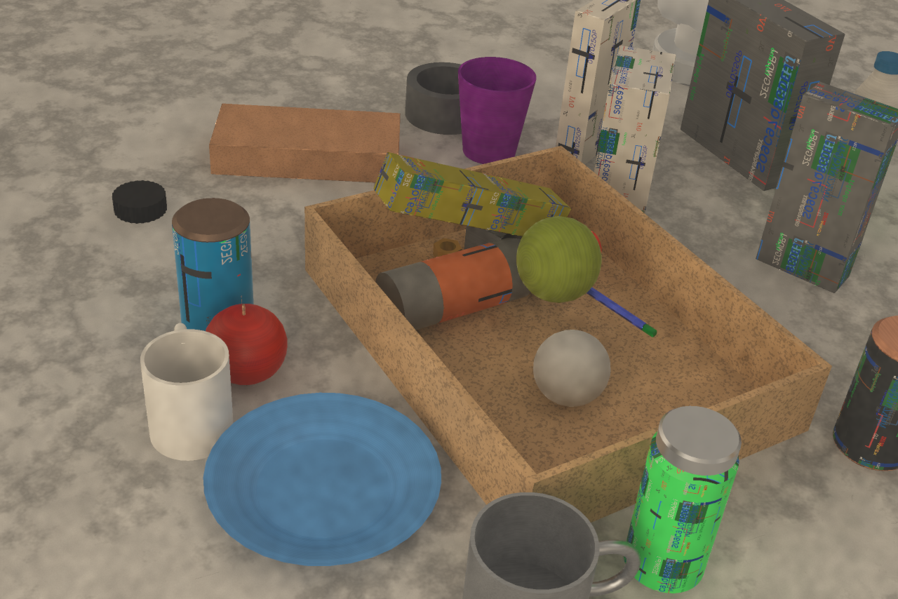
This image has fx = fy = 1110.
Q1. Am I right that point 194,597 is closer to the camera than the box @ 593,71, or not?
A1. yes

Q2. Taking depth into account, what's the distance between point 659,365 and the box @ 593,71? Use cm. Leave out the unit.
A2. 37.7

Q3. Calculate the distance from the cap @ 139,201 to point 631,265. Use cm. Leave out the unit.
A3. 51.0

